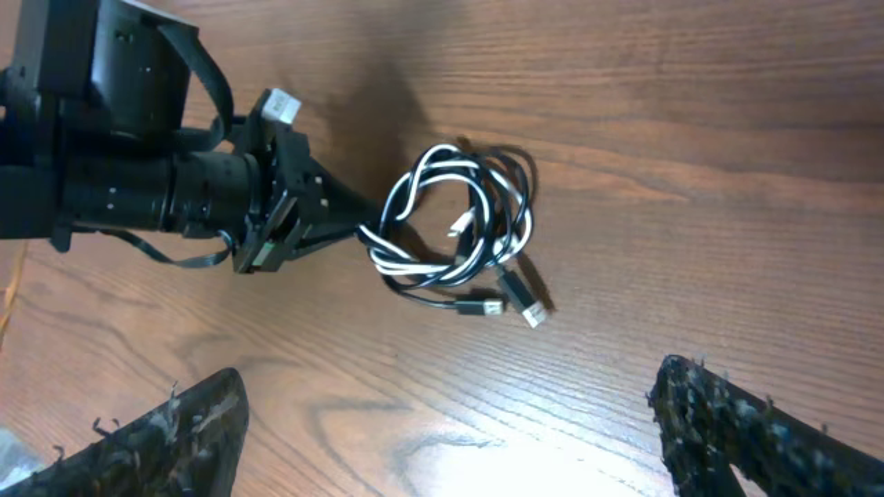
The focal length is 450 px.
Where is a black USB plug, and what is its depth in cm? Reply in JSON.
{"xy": [529, 305], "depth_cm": 30.7}
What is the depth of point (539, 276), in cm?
31.1
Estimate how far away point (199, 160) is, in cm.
25.6
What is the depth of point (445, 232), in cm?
35.4
